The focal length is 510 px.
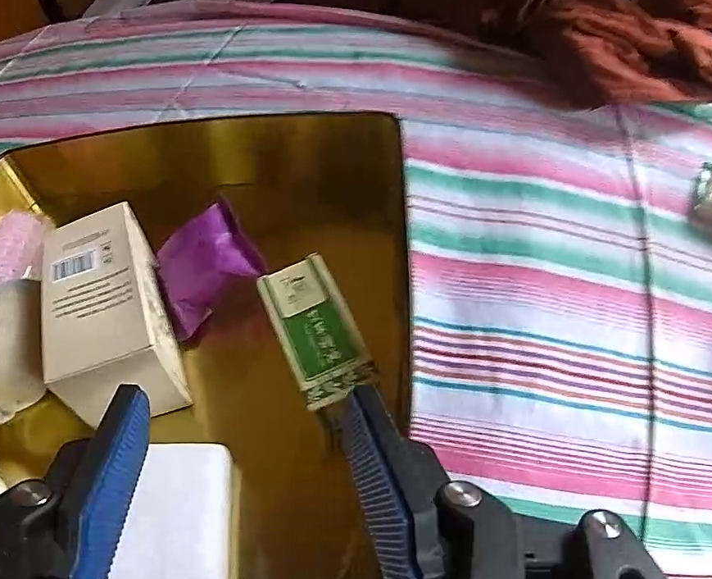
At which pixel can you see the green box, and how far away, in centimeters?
(315,338), 20.7 centimeters

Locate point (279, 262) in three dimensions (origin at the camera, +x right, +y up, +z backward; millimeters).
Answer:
(-41, 14, -270)

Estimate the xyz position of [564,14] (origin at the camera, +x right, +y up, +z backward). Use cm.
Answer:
(17.0, 20.0, -31.9)

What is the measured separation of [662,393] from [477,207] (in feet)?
0.487

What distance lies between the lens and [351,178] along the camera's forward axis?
11.41 inches

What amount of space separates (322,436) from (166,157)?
20.0cm

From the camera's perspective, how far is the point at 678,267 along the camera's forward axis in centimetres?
25.6

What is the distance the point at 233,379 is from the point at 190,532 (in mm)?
82

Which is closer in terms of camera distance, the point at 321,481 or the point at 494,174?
the point at 321,481

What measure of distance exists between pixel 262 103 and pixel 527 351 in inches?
10.34

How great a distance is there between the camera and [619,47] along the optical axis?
322 millimetres

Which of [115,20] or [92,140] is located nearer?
[92,140]

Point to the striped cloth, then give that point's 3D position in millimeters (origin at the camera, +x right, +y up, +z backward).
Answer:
(585, 264), at (129, 12, -259)

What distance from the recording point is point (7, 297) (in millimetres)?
214

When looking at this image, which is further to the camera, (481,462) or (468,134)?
(468,134)

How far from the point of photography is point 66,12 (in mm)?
985

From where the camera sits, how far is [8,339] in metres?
0.200

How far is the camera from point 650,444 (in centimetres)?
20.1

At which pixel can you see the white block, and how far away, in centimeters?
(163,559), 15.9 centimeters

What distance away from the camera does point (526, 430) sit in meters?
0.210
